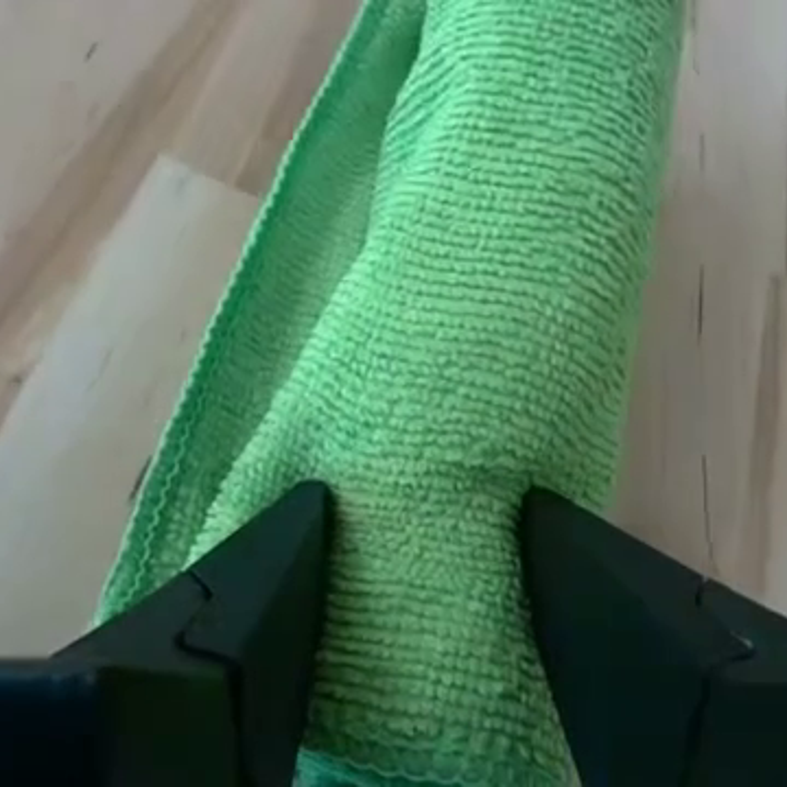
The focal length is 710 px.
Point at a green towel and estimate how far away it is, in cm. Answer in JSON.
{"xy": [409, 374], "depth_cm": 10.5}
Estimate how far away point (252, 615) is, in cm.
6.6
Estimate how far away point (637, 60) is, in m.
0.123
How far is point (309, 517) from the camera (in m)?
0.091
